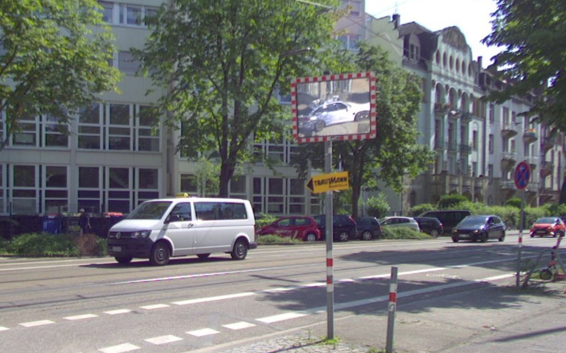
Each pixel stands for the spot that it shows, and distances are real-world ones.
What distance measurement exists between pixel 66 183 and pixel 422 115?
71.3 feet

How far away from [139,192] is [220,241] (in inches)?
779

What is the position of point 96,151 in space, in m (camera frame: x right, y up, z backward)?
(-11.53, 1.59, -35.20)

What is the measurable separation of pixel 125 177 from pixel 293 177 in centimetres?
1309

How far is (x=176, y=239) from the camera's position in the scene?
649 inches

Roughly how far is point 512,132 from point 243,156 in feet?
191

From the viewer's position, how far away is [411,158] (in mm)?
42142

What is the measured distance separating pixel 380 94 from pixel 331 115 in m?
30.2

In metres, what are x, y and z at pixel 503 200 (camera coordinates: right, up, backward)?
(25.89, -3.02, -76.78)

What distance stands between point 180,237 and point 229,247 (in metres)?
2.14

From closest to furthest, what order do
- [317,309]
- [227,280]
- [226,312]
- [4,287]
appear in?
[226,312], [317,309], [4,287], [227,280]

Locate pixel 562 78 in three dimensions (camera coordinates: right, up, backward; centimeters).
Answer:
(607, 207, -1466)

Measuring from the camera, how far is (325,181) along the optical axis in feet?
166

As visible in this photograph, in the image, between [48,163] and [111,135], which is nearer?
[48,163]

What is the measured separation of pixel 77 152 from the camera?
107 feet

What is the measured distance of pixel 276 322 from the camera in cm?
867

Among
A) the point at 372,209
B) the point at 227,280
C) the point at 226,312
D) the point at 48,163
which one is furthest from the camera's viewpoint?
the point at 372,209

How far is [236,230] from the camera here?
18.6 m

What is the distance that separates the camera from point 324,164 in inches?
1484

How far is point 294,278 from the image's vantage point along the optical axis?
48.3 ft

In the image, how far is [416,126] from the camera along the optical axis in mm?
14942

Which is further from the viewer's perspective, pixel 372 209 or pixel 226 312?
pixel 372 209
